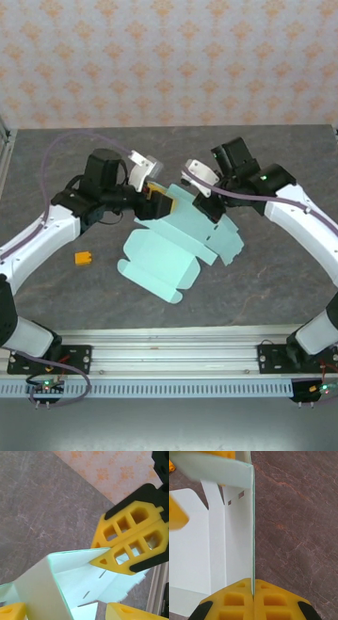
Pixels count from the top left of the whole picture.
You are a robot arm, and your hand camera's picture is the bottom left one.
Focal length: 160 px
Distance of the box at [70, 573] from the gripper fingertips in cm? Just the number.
5.4
